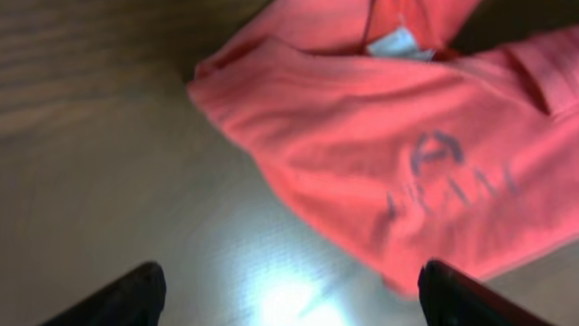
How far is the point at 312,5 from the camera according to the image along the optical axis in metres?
0.237

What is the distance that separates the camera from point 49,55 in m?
0.213

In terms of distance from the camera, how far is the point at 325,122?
0.230 m

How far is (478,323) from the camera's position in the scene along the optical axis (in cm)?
6.7

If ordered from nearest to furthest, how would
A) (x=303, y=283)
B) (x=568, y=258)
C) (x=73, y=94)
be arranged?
1. (x=73, y=94)
2. (x=303, y=283)
3. (x=568, y=258)

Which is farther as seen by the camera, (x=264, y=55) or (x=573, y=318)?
(x=573, y=318)

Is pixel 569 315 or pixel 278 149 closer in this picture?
pixel 278 149

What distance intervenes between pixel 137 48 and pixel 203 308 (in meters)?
0.193

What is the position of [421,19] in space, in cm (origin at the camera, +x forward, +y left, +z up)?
(25.1, -10.5, 11.4)

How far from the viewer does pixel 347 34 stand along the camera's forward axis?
24.2 centimetres

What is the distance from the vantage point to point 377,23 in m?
0.244

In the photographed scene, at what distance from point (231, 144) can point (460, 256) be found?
0.188m

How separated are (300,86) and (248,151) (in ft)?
0.199

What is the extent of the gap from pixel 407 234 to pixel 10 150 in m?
0.278

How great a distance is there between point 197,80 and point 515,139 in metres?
0.240

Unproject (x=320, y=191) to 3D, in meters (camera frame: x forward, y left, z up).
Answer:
(0.227, -0.022, -0.020)

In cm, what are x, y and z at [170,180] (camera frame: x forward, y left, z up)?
(23.0, 8.5, -1.2)

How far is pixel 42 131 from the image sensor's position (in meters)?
0.215

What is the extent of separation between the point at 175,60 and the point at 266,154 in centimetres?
9.3

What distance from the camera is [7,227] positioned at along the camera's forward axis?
214mm

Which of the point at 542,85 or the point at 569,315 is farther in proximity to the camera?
the point at 569,315

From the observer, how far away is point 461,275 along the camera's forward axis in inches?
3.10

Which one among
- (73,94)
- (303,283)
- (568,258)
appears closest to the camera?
(73,94)
